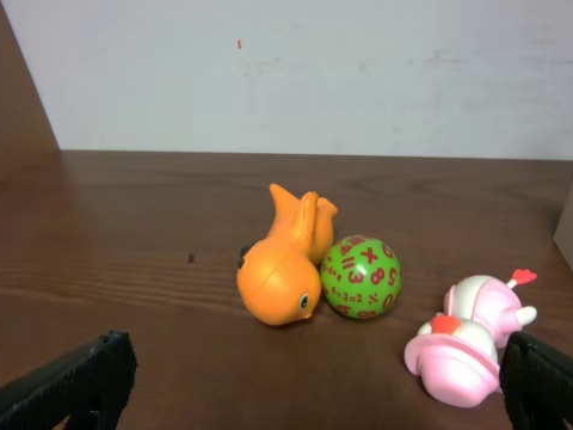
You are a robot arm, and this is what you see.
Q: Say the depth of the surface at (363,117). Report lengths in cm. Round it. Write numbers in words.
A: fifty-nine centimetres
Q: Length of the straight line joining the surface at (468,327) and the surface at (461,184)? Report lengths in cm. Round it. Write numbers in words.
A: thirty-two centimetres
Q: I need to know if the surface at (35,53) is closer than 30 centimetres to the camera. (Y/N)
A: N
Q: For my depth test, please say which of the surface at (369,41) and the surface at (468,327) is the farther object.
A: the surface at (369,41)
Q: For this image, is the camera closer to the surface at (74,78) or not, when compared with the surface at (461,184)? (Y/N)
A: N
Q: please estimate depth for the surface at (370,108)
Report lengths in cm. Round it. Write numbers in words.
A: fifty-eight centimetres
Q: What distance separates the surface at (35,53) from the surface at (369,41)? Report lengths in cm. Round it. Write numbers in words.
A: fifty-four centimetres
